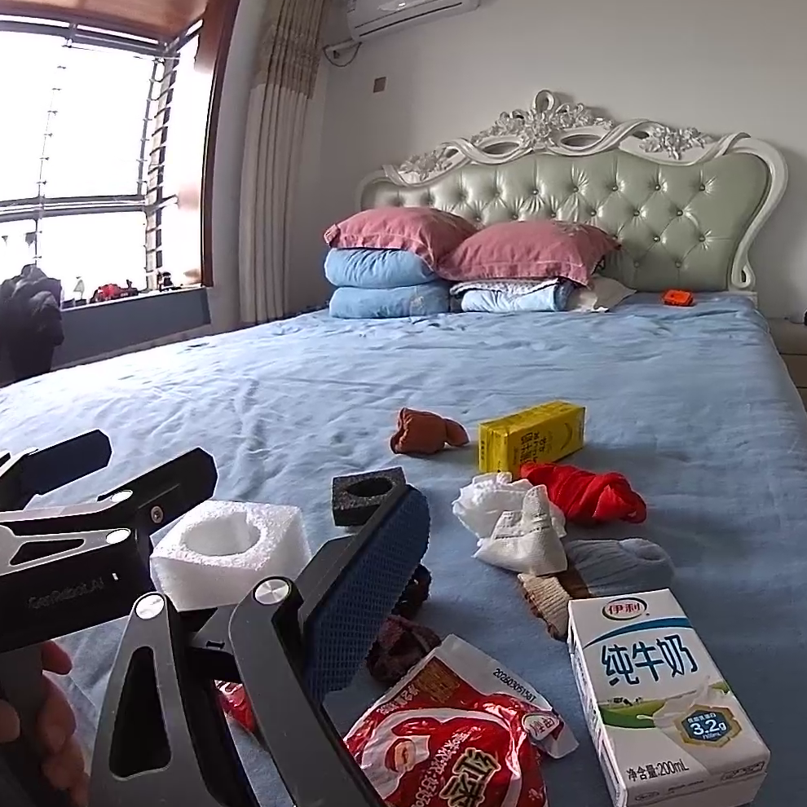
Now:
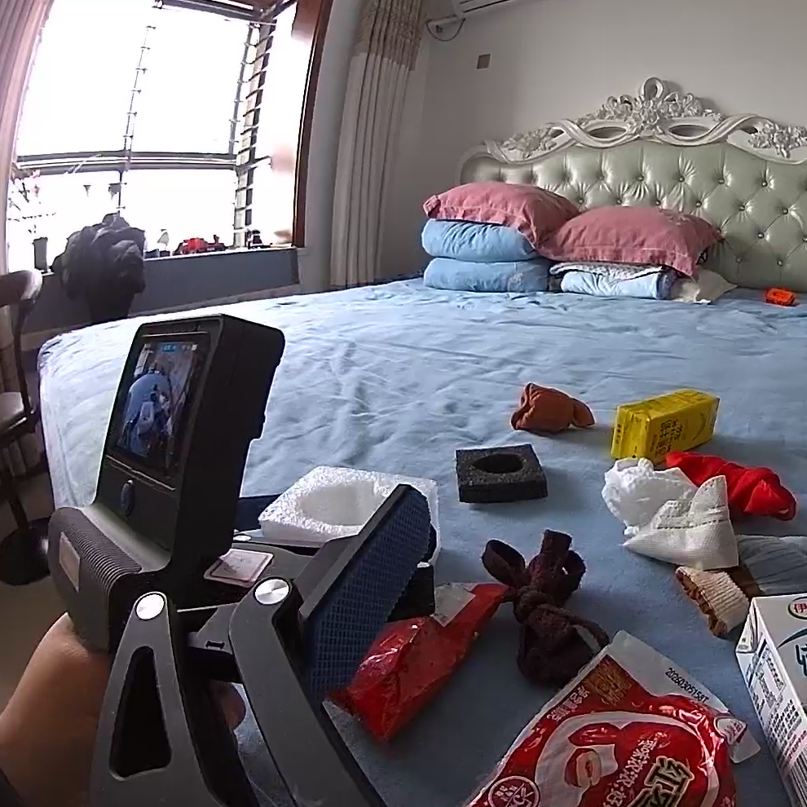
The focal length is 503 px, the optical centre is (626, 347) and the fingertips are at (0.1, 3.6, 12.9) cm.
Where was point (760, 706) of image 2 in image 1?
[582, 704]
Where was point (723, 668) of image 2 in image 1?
[556, 669]
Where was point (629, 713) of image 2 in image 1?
[453, 709]
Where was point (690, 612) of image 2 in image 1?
[530, 617]
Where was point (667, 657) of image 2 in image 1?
[495, 659]
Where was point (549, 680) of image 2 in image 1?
[390, 680]
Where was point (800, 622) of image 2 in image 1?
[612, 623]
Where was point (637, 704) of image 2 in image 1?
[465, 702]
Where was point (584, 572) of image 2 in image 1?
[431, 583]
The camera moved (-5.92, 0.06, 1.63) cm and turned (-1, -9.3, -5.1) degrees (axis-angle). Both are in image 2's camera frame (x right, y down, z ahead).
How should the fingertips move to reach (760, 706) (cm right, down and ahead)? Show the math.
Same point in image 1: (582, 704)
Lens distortion: too large to triangulate
Depth ≈ 16.3 cm
Right of the camera ≈ 5.6 cm
Down from the camera ≈ 14.8 cm
Offset = (right, down, depth) - fingertips = (5.6, 14.8, 16.3) - (0.1, 3.6, 12.9) = (5.5, 11.2, 3.4) cm
Between the fingers? no
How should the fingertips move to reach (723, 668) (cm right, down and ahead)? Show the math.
Same point in image 1: (556, 669)
Lens distortion: too large to triangulate
Depth ≈ 19.8 cm
Right of the camera ≈ 4.5 cm
Down from the camera ≈ 15.1 cm
Offset = (right, down, depth) - fingertips = (4.5, 15.1, 19.8) - (0.1, 3.6, 12.9) = (4.4, 11.5, 6.9) cm
Between the fingers? no
